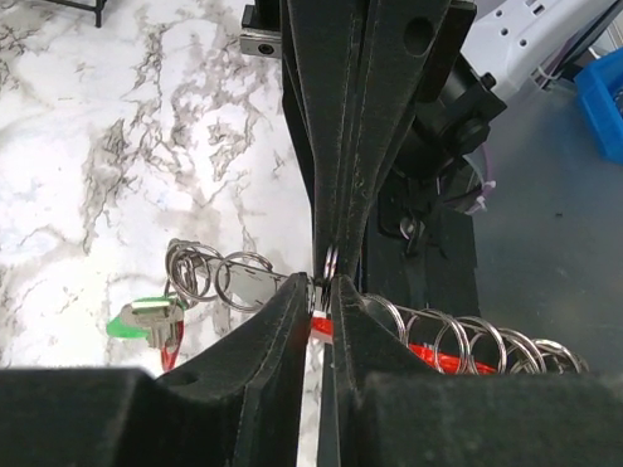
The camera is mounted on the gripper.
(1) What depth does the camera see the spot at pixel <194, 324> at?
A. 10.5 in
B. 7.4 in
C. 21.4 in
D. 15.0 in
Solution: D
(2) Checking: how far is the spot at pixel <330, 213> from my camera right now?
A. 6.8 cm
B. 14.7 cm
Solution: B
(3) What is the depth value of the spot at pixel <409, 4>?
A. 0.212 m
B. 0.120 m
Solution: B
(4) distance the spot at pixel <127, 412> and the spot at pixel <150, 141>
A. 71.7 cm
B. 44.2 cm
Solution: B
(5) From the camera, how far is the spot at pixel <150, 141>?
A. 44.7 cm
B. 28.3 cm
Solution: A
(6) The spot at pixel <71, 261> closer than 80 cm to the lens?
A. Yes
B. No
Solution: A
